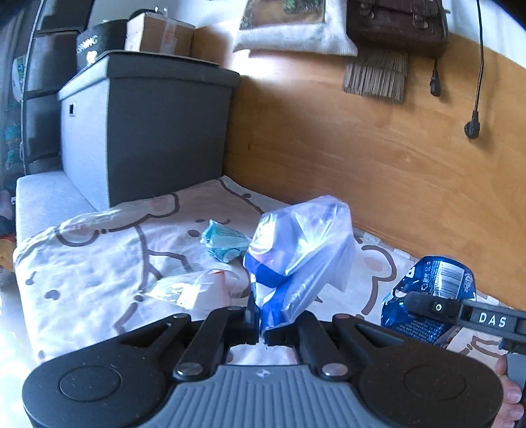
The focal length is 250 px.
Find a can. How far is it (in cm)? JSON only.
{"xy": [437, 280], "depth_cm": 17.4}
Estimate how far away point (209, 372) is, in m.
0.059
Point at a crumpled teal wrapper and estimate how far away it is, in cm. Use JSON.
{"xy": [224, 245], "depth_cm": 37.0}
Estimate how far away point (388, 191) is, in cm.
47.1
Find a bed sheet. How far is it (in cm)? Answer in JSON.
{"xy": [99, 263], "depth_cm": 33.2}
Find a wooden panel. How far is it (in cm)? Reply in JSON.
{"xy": [362, 148], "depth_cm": 47.1}
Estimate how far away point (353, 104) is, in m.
0.443
